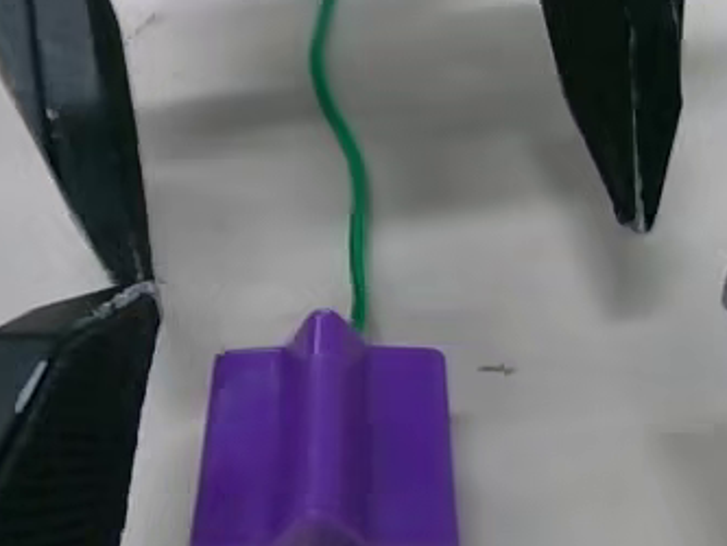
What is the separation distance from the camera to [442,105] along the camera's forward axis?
0.177 meters

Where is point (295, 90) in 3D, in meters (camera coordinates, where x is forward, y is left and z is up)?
(0.181, 0.014, 0.039)

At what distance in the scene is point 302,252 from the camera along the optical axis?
0.515 ft

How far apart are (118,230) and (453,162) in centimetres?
7.6

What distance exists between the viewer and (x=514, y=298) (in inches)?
5.87

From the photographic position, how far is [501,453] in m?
0.132

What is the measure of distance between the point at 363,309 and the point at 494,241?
0.029 m

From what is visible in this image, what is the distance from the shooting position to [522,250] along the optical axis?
155 millimetres

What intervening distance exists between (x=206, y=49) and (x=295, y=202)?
0.164ft

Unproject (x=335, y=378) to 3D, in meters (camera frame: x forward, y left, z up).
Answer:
(0.111, 0.004, -0.013)

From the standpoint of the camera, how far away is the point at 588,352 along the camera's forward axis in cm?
14.1

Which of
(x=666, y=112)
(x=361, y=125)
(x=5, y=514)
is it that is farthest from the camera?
(x=361, y=125)

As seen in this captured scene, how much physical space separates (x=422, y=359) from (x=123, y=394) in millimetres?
44

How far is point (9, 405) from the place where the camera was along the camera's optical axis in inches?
2.62

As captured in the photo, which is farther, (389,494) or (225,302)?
(225,302)

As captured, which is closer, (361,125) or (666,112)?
(666,112)

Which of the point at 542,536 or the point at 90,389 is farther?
the point at 542,536

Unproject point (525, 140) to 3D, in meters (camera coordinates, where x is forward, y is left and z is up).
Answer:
(0.170, -0.032, 0.026)

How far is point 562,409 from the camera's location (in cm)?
13.5

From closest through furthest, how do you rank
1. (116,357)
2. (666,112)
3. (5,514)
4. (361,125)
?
(5,514)
(116,357)
(666,112)
(361,125)

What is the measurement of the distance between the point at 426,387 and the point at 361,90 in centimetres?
8.4

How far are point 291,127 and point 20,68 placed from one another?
71 millimetres

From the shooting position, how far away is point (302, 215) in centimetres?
16.2
